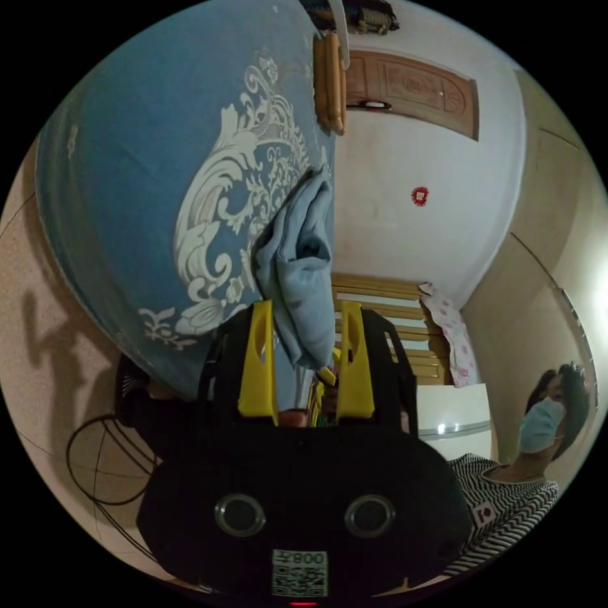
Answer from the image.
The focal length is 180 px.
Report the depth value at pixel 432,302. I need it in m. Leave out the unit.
2.50
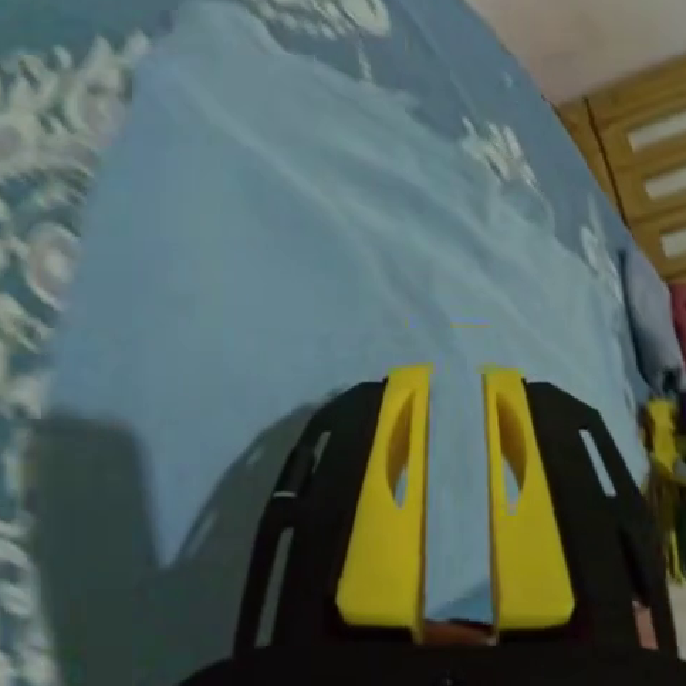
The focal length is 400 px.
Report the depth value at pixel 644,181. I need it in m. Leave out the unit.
1.66
